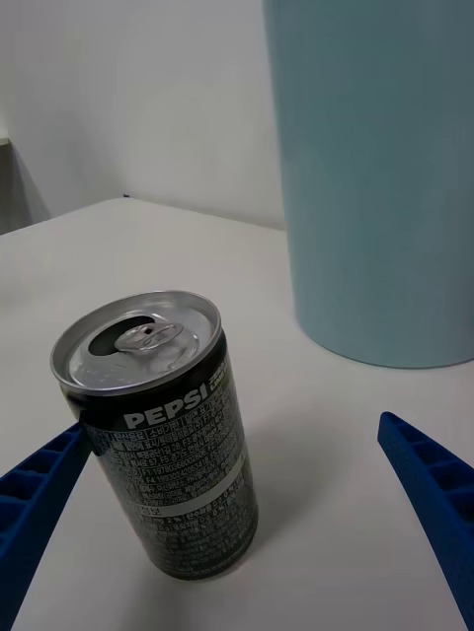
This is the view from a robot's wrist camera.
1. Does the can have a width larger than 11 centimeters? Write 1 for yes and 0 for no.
0
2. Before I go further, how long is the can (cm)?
11.4 centimeters
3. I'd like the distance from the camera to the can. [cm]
11.1 centimeters
